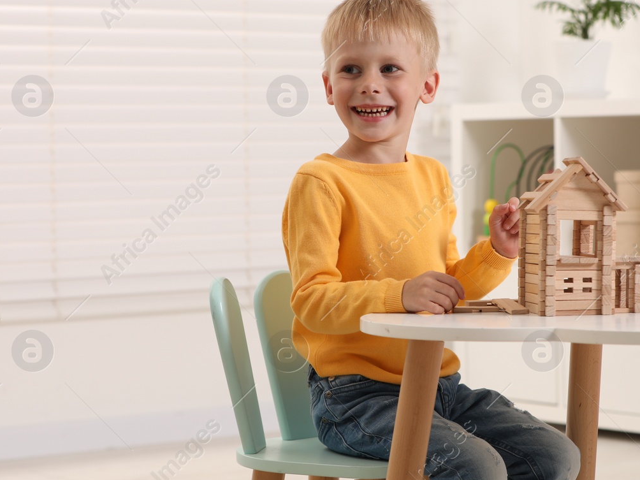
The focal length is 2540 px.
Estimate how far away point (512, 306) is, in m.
3.474
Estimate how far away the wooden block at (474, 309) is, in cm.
348.6
